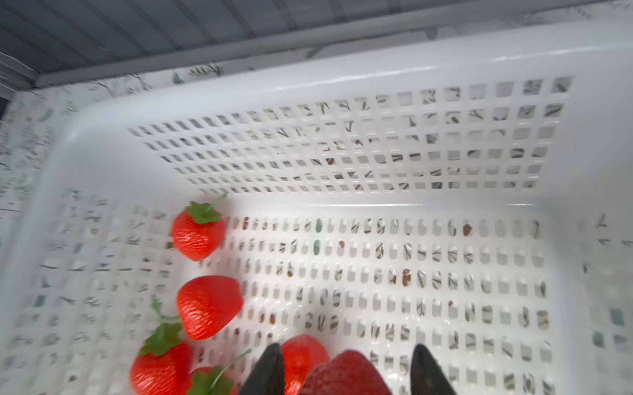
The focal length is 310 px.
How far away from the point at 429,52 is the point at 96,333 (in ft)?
0.838

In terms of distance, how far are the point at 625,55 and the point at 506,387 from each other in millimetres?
160

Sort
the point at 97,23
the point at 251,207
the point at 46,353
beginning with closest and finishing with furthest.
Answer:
the point at 46,353, the point at 251,207, the point at 97,23

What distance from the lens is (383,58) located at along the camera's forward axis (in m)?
0.127

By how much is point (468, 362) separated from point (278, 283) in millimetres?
136

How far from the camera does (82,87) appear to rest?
42.7 centimetres

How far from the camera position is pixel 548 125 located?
13.0cm

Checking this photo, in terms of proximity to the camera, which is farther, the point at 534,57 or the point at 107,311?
the point at 107,311

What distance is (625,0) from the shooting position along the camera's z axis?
19.8 centimetres

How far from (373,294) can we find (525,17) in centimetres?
23.3

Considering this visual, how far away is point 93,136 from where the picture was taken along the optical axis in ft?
0.662

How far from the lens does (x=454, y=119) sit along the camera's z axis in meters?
0.139

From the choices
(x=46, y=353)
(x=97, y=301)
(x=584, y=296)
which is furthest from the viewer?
(x=97, y=301)

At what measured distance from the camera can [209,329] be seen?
0.223m

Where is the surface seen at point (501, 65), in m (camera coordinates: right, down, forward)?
(0.072, -0.048, 0.110)

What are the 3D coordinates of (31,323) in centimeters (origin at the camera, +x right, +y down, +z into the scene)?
(-15.8, 6.6, 19.4)

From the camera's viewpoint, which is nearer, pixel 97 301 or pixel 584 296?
pixel 584 296

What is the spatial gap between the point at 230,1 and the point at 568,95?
307 mm

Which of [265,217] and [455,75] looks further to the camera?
[265,217]

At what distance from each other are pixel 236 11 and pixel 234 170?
0.189m

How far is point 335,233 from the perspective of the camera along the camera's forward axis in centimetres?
22.6

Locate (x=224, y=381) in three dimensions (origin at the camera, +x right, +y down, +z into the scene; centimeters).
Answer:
(-6.0, 11.6, 22.0)

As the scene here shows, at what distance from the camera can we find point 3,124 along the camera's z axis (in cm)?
48.5
